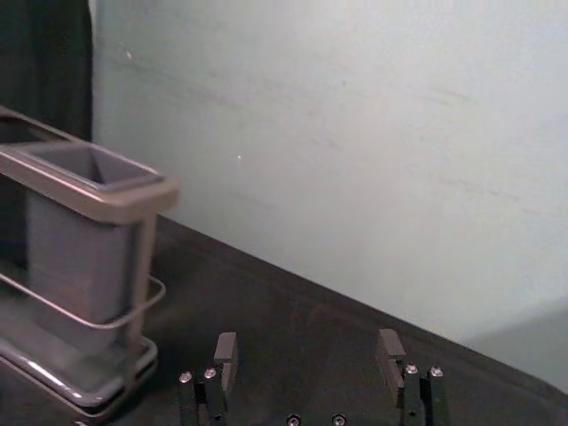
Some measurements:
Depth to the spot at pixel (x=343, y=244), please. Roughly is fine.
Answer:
76 cm.
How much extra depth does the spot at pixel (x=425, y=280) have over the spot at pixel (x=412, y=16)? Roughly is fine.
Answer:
13 cm.
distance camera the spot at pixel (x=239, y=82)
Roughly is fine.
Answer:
74 cm.
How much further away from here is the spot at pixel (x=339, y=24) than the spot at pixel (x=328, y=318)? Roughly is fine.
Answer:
24 cm.
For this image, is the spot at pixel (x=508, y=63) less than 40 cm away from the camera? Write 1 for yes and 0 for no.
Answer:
0
